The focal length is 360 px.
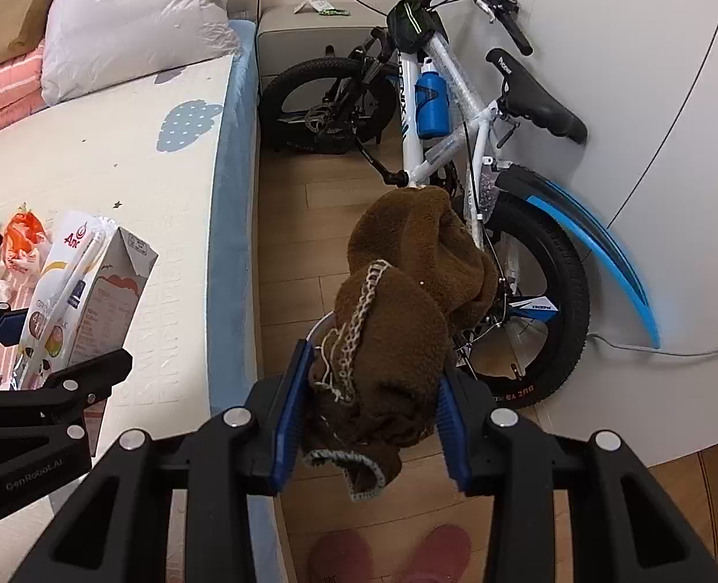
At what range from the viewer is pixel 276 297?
892 mm

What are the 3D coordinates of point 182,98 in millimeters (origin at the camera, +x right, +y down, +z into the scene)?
(-326, -344, 523)

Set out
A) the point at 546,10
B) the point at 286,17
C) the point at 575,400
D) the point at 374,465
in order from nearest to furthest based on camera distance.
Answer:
1. the point at 374,465
2. the point at 546,10
3. the point at 575,400
4. the point at 286,17

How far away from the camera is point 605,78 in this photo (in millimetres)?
380

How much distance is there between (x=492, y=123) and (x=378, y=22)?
659 millimetres

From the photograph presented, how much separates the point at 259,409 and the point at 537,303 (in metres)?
0.580

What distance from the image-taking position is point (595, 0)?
1.059ft

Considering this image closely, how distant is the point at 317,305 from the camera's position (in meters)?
0.888

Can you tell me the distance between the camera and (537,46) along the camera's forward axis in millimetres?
500

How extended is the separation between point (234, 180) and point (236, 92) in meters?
0.230

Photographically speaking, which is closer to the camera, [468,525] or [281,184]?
[468,525]

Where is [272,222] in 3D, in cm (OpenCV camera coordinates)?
(-25.7, -20.3, 102.4)

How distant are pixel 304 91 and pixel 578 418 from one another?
1130 millimetres

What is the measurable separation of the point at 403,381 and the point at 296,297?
0.828m

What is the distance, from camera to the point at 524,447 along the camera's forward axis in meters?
0.064

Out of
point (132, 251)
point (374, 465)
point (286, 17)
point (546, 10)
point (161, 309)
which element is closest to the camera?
point (374, 465)

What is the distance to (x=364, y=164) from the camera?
1.189 metres

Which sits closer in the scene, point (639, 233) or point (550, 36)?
point (639, 233)

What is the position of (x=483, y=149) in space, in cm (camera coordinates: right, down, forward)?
(22.2, -25.2, 57.3)

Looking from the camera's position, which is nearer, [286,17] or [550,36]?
[550,36]

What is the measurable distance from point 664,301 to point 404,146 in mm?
621

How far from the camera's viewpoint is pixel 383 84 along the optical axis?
0.927 meters

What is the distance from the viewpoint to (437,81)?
66.1 centimetres
